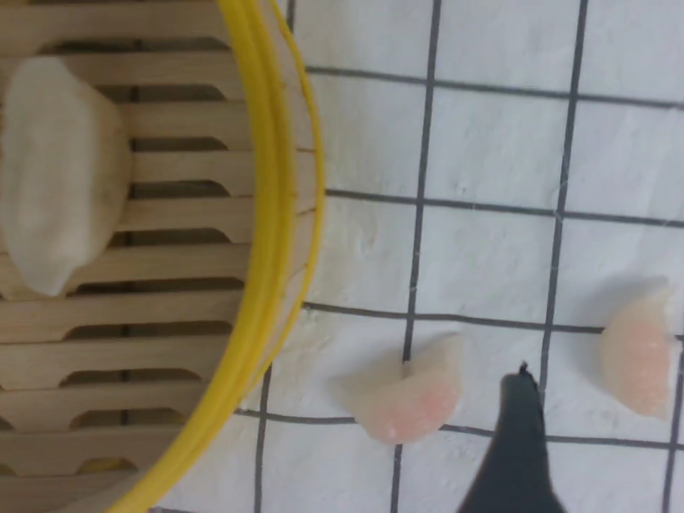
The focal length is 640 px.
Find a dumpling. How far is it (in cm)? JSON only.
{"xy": [65, 148], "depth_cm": 17.0}
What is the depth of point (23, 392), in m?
0.20
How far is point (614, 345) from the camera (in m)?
0.22
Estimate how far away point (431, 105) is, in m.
0.22
